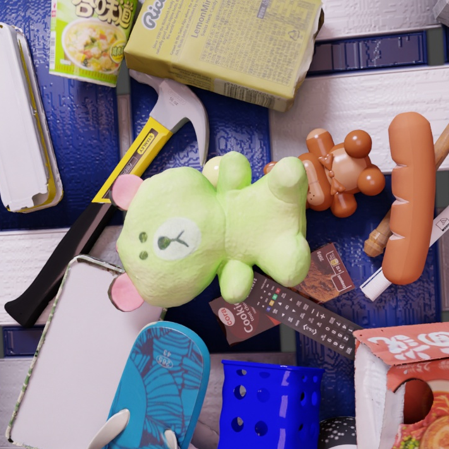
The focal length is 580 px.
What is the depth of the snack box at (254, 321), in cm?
60.6
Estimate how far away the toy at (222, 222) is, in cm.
56.0
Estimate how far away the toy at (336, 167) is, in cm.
58.5
